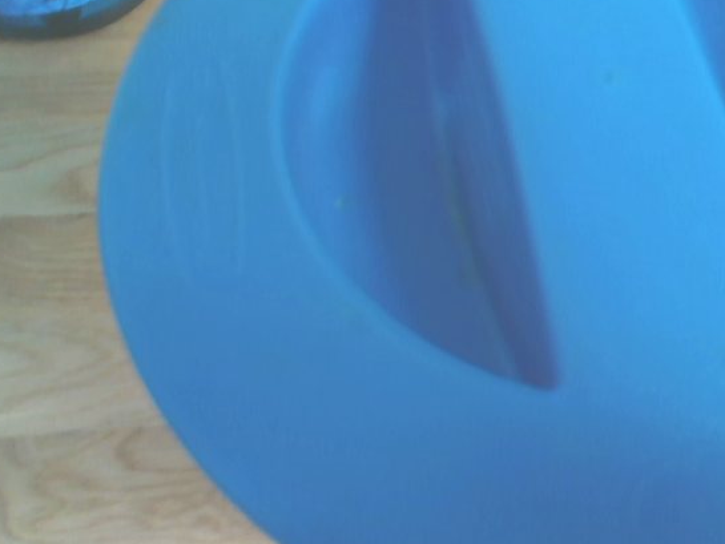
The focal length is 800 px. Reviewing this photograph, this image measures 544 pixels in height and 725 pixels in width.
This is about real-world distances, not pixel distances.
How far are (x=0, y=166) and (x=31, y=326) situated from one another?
84 millimetres

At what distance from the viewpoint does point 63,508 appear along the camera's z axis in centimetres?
32.5

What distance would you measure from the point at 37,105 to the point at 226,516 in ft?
0.725

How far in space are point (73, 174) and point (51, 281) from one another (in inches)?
2.15

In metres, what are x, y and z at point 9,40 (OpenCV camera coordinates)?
(-0.180, -0.118, 0.414)

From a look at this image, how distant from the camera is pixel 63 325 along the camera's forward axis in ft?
1.162

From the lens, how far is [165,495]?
326mm

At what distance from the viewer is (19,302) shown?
0.358 m

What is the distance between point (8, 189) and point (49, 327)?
0.245ft

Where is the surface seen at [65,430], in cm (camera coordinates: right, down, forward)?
(-12.2, 6.5, 33.6)

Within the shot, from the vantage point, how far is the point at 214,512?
1.062 feet

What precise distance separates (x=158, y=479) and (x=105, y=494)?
0.021 metres

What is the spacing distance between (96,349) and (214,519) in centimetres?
9.0

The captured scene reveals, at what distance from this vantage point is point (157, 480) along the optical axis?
0.329 m

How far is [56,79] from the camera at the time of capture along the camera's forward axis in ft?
1.328

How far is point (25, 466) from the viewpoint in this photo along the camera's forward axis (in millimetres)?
331

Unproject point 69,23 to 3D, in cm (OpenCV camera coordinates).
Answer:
(-14.7, -12.5, 40.6)

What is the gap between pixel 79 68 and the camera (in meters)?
0.408
